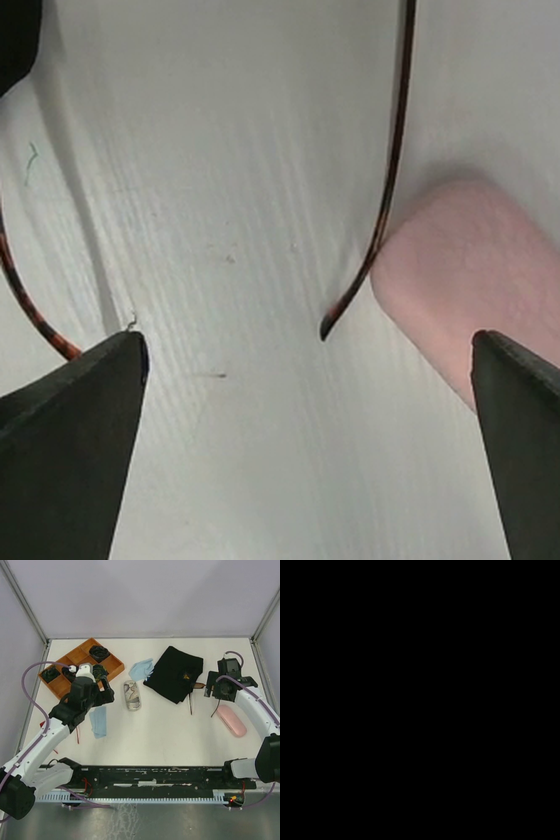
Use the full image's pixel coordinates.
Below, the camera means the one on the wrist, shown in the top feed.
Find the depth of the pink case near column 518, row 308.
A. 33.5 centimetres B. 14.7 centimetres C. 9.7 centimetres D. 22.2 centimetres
D. 22.2 centimetres
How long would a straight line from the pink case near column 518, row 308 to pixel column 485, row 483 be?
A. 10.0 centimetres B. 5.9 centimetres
A. 10.0 centimetres
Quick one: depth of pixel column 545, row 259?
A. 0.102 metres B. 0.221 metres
B. 0.221 metres
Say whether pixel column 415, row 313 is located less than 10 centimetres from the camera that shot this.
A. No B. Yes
A. No
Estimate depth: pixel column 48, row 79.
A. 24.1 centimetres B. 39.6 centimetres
A. 24.1 centimetres
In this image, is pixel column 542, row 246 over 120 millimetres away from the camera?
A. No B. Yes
B. Yes
